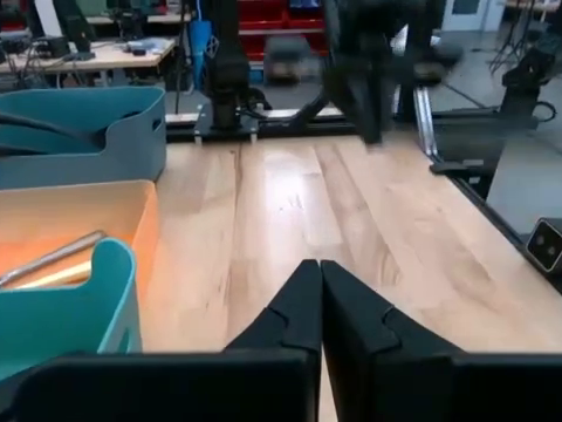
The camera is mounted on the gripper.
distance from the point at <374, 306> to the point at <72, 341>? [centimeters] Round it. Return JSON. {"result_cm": 31}
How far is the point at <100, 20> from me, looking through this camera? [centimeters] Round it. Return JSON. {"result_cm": 319}
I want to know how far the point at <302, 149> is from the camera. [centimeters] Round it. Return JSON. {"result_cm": 71}
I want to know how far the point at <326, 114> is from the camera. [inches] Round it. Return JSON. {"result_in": 32}
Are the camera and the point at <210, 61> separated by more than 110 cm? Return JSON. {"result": false}
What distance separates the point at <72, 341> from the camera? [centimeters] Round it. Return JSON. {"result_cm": 30}
